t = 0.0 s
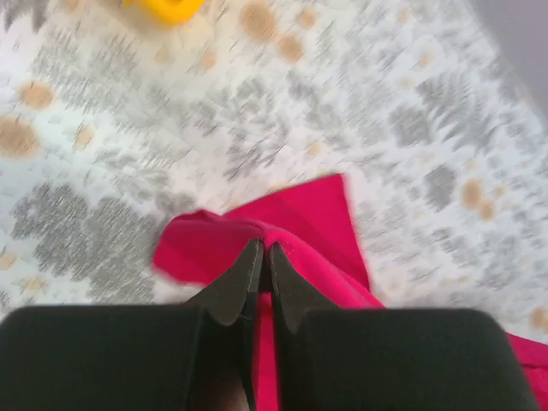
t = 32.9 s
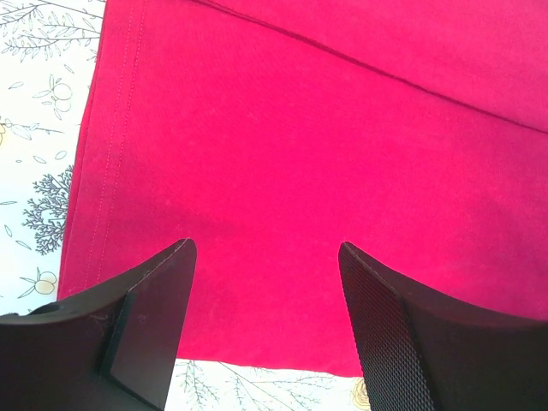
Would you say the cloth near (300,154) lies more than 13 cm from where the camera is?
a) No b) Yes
b)
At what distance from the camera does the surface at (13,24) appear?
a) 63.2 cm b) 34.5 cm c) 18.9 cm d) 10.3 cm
c)
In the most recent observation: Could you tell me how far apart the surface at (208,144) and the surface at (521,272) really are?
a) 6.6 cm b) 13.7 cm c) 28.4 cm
c)
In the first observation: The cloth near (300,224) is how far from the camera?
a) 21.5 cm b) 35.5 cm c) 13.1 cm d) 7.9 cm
b)
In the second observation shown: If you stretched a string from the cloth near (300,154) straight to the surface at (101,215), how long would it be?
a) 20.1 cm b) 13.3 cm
b)
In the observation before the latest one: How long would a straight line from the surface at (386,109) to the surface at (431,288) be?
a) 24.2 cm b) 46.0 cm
a)
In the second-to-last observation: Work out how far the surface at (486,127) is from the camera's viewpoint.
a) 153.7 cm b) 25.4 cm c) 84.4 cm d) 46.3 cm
d)
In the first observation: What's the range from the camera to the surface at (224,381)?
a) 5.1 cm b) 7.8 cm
a)
